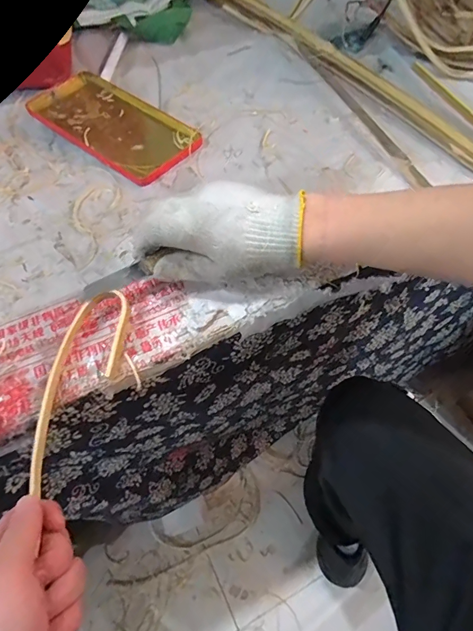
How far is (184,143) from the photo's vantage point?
504 mm

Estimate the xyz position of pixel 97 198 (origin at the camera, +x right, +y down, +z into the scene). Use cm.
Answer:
(-16.1, -13.7, 46.0)

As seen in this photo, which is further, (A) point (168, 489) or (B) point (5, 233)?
(A) point (168, 489)

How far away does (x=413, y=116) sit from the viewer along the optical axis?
49.3cm

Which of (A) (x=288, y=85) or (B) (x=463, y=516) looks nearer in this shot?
(B) (x=463, y=516)

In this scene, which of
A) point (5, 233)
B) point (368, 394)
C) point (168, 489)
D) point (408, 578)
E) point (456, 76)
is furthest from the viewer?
point (168, 489)

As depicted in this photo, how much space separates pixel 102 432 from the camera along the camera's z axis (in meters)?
0.403

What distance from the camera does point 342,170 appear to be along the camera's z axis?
18.15 inches

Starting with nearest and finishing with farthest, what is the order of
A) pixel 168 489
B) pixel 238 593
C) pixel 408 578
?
pixel 408 578 → pixel 168 489 → pixel 238 593

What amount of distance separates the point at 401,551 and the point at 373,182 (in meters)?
0.394

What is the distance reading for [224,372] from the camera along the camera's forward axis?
1.391 ft

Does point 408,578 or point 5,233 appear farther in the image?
point 5,233

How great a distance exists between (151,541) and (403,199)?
899 mm

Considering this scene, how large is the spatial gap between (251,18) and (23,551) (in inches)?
32.63

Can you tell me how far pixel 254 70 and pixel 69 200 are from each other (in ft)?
1.170

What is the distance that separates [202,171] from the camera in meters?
0.476

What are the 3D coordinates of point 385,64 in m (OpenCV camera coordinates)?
(0.222, -0.374, 0.589)

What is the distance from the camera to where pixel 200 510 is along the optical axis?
90.1 cm

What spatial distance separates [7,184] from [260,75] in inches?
15.39

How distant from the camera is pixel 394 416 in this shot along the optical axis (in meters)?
0.468

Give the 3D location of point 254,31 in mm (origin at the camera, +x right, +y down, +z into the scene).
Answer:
(32, -489, 681)

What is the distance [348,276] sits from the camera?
375 millimetres

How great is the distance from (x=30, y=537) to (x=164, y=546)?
73.4 centimetres
